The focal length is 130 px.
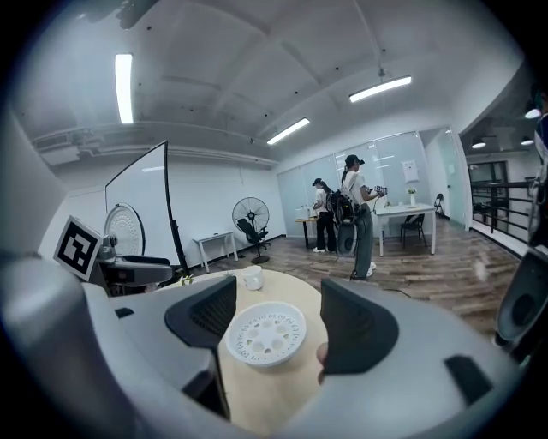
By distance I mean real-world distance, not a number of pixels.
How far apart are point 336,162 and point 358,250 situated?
261.8cm

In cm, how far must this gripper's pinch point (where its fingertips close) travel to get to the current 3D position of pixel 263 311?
37.1

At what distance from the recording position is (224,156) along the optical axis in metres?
3.086

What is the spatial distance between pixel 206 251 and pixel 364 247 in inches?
128.61

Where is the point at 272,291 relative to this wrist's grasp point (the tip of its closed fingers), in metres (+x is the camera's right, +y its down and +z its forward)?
(-0.018, 0.265, 0.402)

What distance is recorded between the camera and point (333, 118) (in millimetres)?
2932

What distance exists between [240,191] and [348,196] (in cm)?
311.6

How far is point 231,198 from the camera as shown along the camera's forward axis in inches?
139.84

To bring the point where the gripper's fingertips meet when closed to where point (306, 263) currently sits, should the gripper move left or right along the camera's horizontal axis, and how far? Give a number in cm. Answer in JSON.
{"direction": "right", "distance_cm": 53.6}

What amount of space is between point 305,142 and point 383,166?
233.8cm

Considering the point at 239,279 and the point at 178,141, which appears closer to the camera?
the point at 239,279

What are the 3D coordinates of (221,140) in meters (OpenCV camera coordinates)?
(-1.622, -2.180, 3.179)

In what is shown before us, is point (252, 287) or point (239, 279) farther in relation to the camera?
point (239, 279)

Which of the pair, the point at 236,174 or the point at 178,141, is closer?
the point at 178,141

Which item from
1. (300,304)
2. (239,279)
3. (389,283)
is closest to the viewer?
(300,304)

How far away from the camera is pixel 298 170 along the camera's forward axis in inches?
158.57

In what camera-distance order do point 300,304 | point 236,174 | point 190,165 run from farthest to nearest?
point 236,174
point 190,165
point 300,304

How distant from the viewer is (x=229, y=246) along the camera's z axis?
10.972 ft

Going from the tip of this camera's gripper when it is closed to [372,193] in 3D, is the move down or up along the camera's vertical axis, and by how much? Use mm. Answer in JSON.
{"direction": "up", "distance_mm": 358}

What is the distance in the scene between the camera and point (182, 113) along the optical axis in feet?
7.079

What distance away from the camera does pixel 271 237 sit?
4398mm

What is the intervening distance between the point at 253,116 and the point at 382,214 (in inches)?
150.69

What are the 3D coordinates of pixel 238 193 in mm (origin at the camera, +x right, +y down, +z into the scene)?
(-1192, -704, 3717)

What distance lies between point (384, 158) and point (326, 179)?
63.09 inches

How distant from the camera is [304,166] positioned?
3860mm

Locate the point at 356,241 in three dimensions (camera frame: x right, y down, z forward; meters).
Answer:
(0.973, 0.304, 1.454)

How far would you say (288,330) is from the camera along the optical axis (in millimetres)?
286
